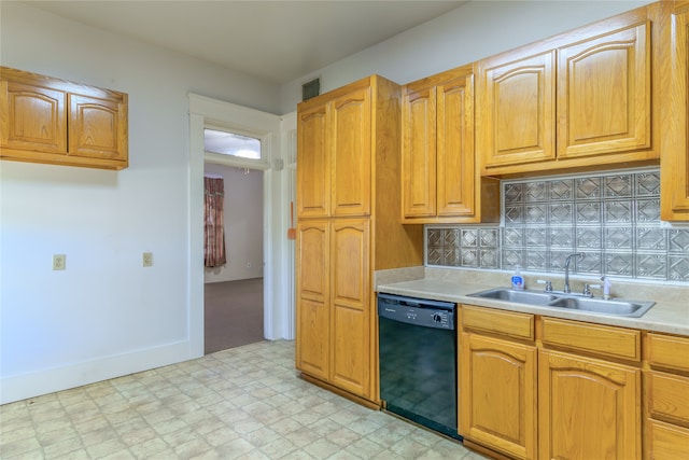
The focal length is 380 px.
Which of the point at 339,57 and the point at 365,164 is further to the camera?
the point at 339,57

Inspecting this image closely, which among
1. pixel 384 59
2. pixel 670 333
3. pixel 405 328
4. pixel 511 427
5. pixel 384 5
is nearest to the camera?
pixel 670 333

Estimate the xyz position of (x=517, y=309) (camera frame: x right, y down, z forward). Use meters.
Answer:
(0.93, 0.43, 2.02)

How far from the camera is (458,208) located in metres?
2.57

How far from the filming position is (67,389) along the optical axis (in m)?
3.09

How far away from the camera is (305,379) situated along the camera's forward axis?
10.8 ft

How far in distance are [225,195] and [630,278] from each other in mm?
8793

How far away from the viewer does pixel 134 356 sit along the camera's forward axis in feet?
11.3

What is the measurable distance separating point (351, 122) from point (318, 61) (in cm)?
152

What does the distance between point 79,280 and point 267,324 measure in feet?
6.64

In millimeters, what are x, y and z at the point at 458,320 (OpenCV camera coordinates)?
(687, 547, 2273)

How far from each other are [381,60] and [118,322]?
11.3 feet

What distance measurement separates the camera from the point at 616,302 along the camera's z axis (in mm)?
2121

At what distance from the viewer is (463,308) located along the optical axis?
2.24 meters

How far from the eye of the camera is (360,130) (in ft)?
9.27

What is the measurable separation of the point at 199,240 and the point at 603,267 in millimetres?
3467

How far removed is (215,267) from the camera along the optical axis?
30.7 feet

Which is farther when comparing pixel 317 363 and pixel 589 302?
pixel 317 363

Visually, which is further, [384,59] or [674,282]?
[384,59]

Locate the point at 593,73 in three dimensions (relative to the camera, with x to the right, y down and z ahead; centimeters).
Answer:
(134, -84, 202)

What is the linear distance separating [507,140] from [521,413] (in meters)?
1.57

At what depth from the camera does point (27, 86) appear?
2689 mm

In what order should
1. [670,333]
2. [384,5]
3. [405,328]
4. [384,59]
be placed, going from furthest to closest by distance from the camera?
[384,59] > [384,5] > [405,328] > [670,333]
